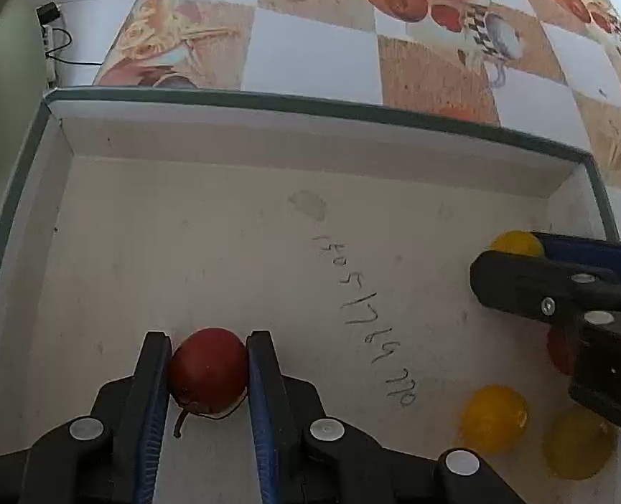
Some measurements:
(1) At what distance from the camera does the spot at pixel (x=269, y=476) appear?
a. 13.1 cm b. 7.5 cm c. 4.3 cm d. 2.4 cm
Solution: b
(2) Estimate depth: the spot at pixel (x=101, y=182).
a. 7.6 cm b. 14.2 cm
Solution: b
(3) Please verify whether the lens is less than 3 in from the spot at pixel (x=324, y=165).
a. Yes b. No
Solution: b
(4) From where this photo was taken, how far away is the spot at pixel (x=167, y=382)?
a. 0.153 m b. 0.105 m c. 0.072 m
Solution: b
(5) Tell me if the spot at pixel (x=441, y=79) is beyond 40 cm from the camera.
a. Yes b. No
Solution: b
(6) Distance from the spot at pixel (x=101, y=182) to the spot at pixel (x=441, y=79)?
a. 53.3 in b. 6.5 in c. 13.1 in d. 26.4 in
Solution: b
